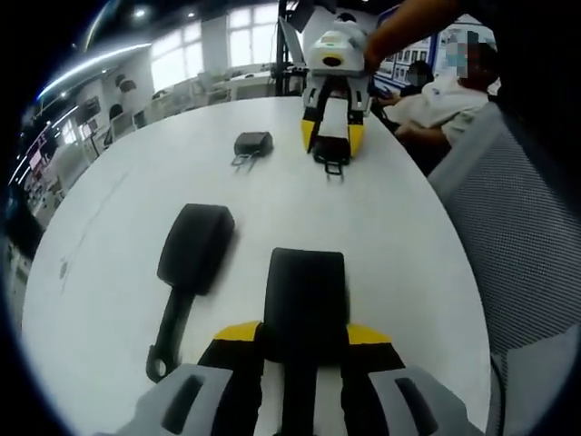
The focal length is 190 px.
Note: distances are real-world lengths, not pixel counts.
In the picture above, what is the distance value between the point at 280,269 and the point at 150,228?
0.604 feet

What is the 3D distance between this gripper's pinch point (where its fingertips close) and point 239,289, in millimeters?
58

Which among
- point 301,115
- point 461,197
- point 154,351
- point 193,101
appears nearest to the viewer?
point 154,351

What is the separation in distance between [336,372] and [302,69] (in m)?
0.790

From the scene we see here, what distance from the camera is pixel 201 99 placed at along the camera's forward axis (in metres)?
2.257

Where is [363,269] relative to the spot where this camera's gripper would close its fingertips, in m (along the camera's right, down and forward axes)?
(0.050, -0.028, 0.035)

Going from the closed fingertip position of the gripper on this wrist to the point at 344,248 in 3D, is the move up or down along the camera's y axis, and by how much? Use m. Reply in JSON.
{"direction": "up", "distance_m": 0.045}

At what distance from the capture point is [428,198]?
208 millimetres

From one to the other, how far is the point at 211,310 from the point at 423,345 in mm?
167

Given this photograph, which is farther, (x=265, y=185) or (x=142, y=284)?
(x=265, y=185)

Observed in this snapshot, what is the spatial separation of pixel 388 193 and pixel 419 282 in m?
0.115

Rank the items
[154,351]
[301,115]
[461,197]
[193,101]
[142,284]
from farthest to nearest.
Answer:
[193,101] → [301,115] → [461,197] → [142,284] → [154,351]

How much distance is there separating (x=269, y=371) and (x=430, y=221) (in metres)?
0.217

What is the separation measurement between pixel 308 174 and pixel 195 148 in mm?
237

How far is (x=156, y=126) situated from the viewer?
49.5 centimetres

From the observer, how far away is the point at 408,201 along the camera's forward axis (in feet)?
0.667

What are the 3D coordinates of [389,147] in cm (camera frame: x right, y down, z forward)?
(16.3, -15.2, 29.2)

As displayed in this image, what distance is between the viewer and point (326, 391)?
9.3 centimetres

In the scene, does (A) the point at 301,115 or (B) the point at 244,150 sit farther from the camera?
(A) the point at 301,115

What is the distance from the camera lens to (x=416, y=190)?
0.713 feet

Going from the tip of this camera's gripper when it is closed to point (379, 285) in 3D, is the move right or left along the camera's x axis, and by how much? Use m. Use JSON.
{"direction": "right", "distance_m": 0.061}

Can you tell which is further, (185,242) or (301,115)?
(301,115)

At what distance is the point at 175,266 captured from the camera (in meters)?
0.127

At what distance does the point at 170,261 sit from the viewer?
128 millimetres

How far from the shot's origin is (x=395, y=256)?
15.7cm

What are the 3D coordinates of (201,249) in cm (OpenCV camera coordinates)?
(-7.5, 1.3, 13.6)

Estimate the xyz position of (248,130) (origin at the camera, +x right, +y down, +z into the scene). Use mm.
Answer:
(-101, -205, 336)
